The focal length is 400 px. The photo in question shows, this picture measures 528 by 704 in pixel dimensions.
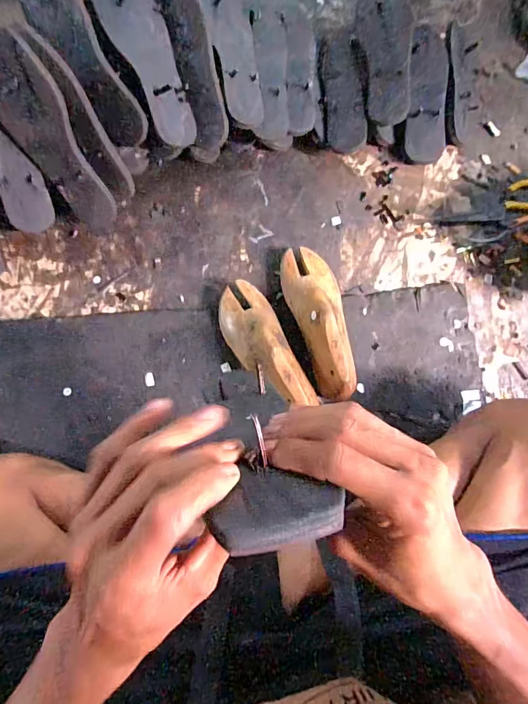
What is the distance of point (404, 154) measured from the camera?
66.8cm

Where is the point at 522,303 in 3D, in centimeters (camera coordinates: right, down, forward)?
(39.5, -7.5, 61.0)

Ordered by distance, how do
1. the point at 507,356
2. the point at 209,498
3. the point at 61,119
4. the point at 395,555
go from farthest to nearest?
the point at 507,356, the point at 61,119, the point at 395,555, the point at 209,498

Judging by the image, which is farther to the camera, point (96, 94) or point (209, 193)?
point (209, 193)

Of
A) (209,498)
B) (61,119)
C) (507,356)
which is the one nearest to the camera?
(209,498)

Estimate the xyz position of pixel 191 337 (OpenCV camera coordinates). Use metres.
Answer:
(-0.108, -0.022, 0.595)

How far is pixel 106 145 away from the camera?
1.859 ft

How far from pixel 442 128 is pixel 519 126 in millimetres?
169

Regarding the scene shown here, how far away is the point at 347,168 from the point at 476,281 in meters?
0.279

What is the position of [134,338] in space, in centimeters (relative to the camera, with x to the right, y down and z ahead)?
(-19.3, -2.0, 59.7)

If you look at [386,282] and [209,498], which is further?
[386,282]

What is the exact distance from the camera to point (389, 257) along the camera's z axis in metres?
0.627

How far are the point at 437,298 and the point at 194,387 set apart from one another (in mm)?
384

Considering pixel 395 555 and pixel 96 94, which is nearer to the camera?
pixel 395 555

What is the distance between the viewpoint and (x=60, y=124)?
0.520 meters

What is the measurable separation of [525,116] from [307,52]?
39.8 centimetres

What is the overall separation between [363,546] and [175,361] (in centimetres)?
41.4

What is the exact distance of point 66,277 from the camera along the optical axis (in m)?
0.631

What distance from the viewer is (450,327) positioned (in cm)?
58.7

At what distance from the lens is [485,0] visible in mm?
775

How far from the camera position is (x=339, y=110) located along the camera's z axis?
0.644 meters

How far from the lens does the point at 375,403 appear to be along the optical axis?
1.858 ft

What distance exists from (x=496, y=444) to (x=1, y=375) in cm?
66.0
